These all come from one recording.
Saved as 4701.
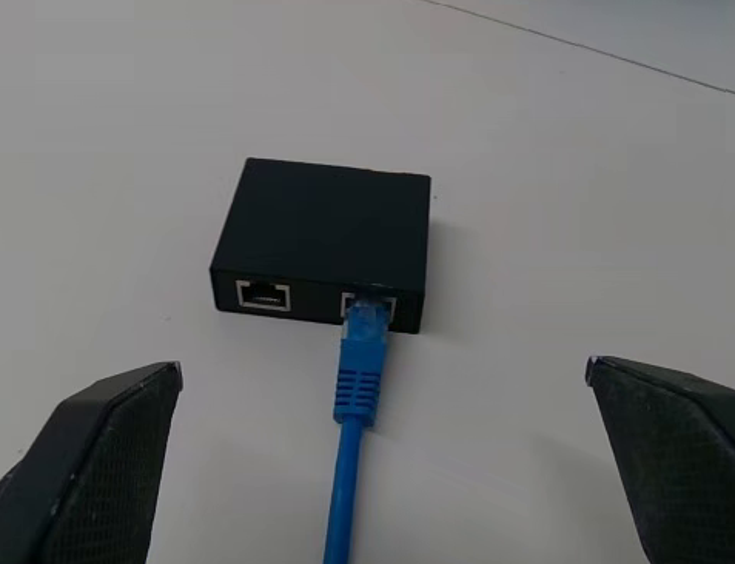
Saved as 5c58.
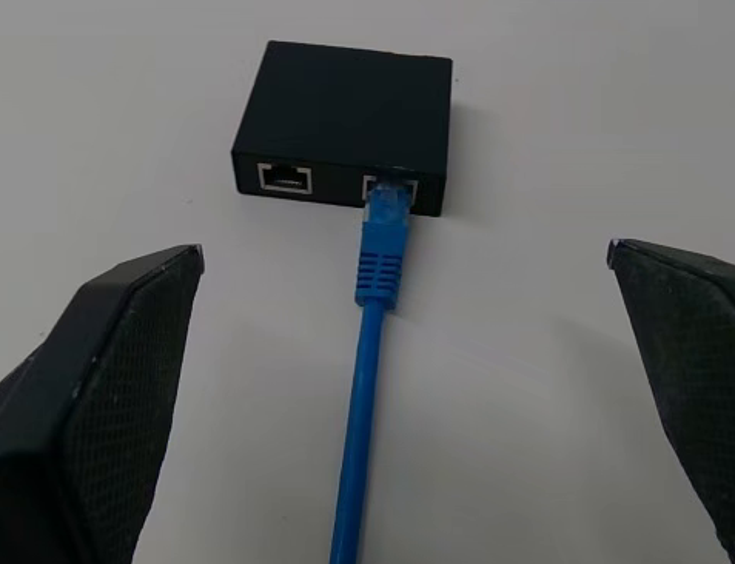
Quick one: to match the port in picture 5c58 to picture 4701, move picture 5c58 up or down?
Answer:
down
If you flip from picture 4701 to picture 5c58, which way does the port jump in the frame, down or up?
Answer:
up
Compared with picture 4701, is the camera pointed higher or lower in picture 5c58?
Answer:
lower
